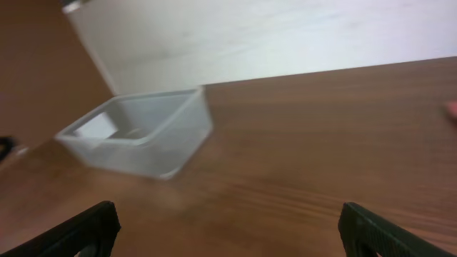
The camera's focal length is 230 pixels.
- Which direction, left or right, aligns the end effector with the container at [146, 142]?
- Left, as far as I can tell.
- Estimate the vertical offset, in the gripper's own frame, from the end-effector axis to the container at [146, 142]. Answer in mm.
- It's 97 mm down in the gripper's frame.
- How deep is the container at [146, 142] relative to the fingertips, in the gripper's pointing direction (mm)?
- That'd be 241 mm.
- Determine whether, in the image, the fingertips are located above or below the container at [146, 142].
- The fingertips appear below the container at [146, 142] in the image.
